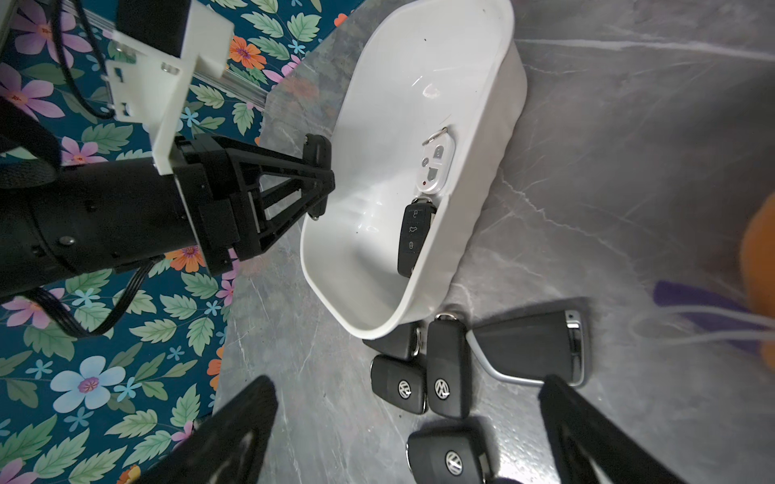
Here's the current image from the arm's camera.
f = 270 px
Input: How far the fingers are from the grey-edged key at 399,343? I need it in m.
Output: That's about 0.143 m.
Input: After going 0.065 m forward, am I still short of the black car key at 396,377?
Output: yes
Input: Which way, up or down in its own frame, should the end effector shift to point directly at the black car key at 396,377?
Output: You'd move down.
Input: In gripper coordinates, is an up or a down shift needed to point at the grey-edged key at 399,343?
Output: It's down in the gripper's frame.
